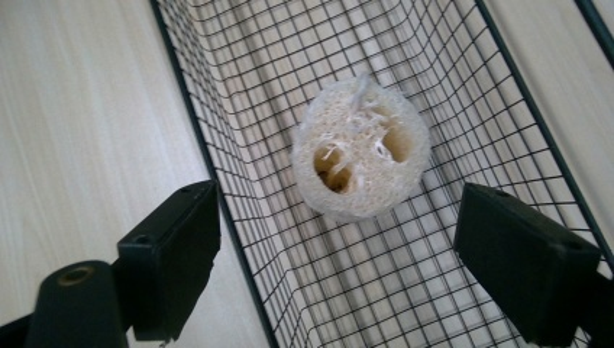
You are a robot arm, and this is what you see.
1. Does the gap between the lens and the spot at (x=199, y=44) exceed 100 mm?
yep
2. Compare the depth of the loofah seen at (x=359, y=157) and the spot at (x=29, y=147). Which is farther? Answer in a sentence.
Between the loofah seen at (x=359, y=157) and the spot at (x=29, y=147), the greater distance from the camera belongs to the spot at (x=29, y=147).
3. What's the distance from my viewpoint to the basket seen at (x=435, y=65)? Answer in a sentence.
Measured from the camera, the basket seen at (x=435, y=65) is 221 mm away.
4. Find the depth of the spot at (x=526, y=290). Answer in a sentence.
The distance from the camera to the spot at (x=526, y=290) is 70 mm.
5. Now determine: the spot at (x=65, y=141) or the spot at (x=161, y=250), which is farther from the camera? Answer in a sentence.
Depth comparison of the spot at (x=65, y=141) and the spot at (x=161, y=250): the farther is the spot at (x=65, y=141).
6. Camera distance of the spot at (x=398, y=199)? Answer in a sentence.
Relative to the camera, the spot at (x=398, y=199) sits at a depth of 140 mm.
